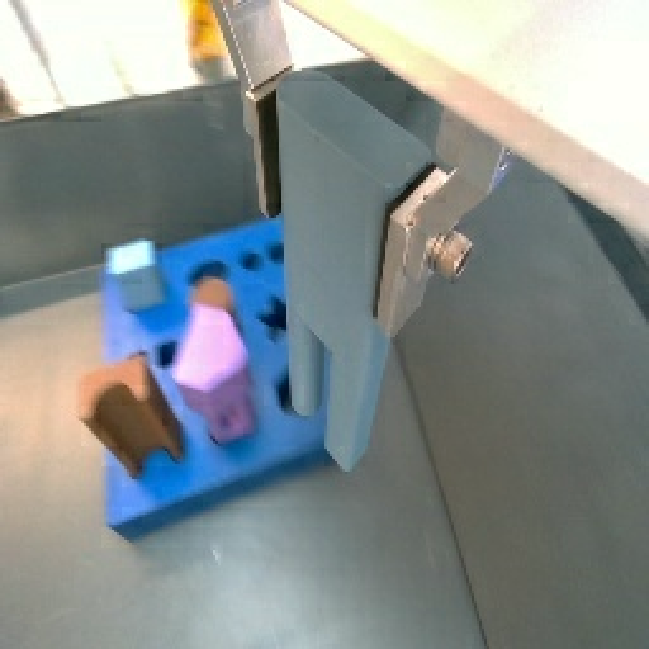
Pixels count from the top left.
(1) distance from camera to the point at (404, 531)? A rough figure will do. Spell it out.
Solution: Thirty-nine centimetres.
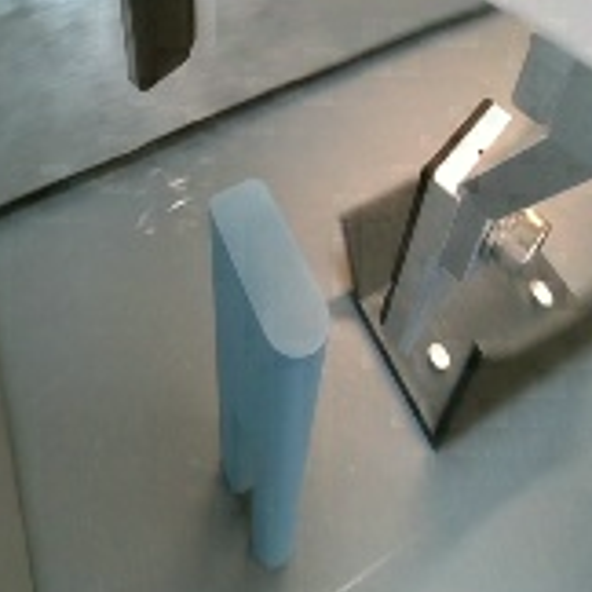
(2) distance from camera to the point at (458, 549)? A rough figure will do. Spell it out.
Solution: Twenty-nine centimetres.
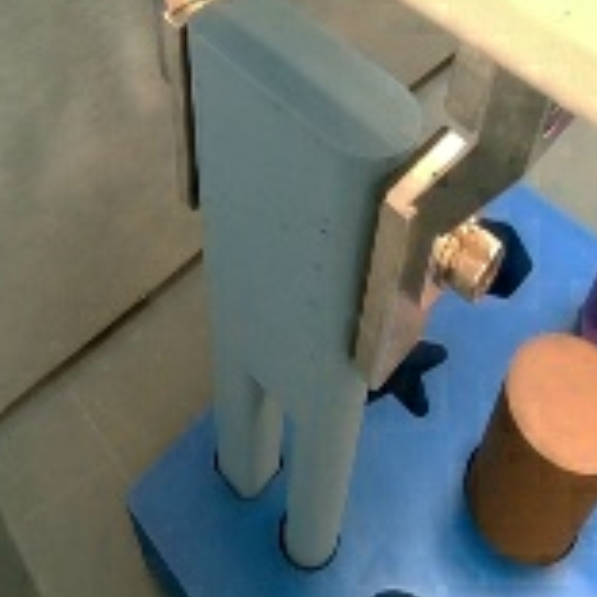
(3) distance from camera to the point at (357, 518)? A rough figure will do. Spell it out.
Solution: Twenty-two centimetres.
